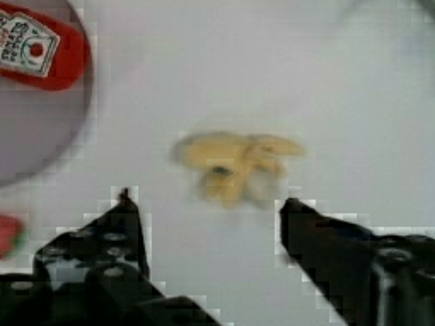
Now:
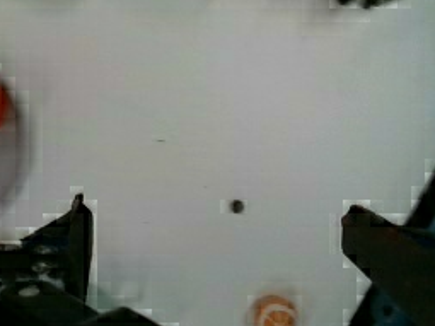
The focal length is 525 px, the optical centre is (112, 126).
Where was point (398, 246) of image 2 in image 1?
on the gripper
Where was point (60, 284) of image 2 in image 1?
on the gripper
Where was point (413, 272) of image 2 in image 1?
on the gripper
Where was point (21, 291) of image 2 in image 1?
on the gripper
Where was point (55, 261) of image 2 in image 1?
on the gripper
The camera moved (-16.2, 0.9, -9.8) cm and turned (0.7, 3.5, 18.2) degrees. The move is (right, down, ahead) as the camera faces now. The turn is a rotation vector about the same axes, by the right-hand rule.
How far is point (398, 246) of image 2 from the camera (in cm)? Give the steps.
Match in image 1: it moves with the camera, so can't triangulate
Depth by eye ≈ 14.0 cm
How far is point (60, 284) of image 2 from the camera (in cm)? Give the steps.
Match in image 1: it moves with the camera, so can't triangulate
Depth by eye ≈ 10.9 cm
